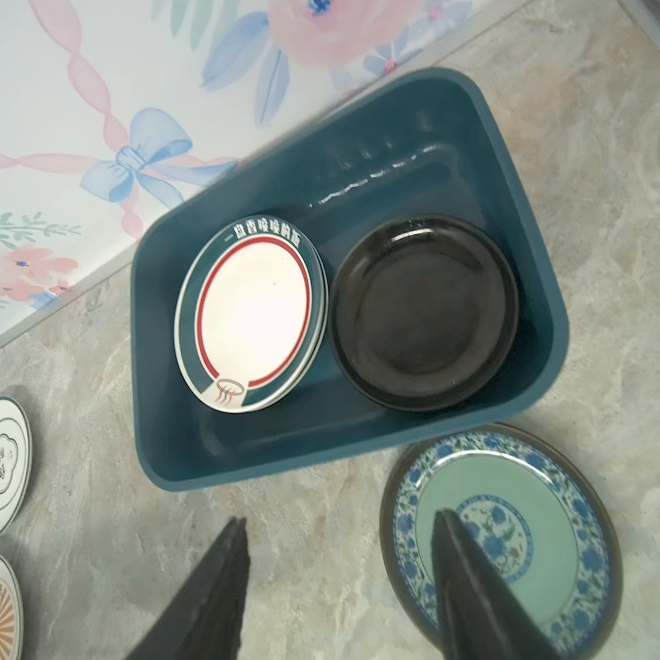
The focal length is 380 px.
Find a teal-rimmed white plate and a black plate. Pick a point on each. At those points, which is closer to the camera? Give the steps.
Teal-rimmed white plate: at (251, 309), depth ≈ 37.2 cm
Black plate: at (423, 316), depth ≈ 30.6 cm
Depths: 30.6 < 37.2
Answer: black plate
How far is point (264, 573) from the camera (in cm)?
34.2
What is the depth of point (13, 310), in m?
0.59
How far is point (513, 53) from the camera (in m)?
0.34
